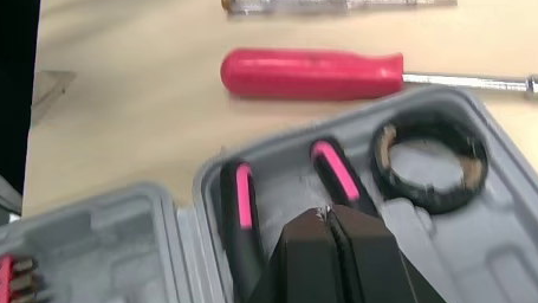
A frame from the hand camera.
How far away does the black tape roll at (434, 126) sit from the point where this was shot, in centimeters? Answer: 19.3 centimeters
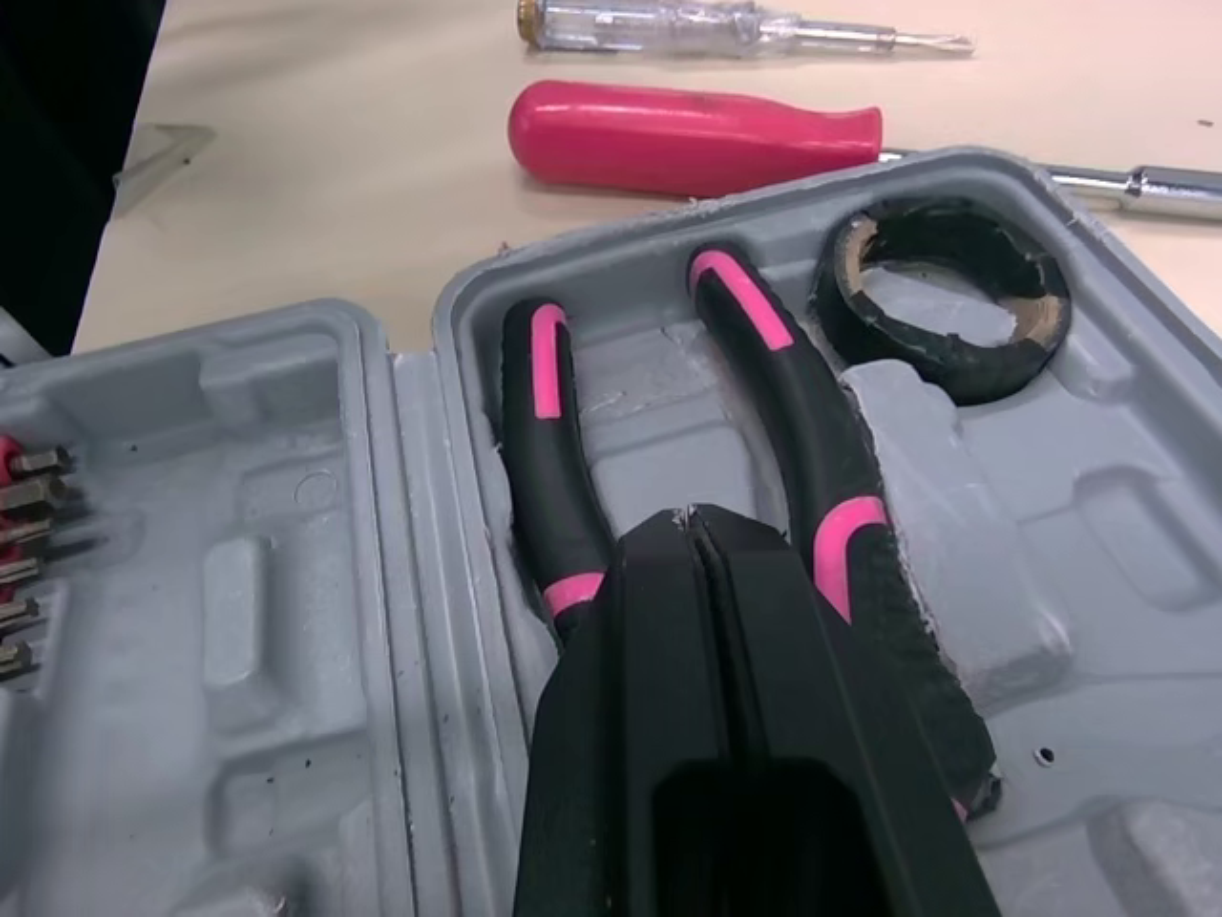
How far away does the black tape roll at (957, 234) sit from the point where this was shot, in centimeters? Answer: 14.7 centimeters
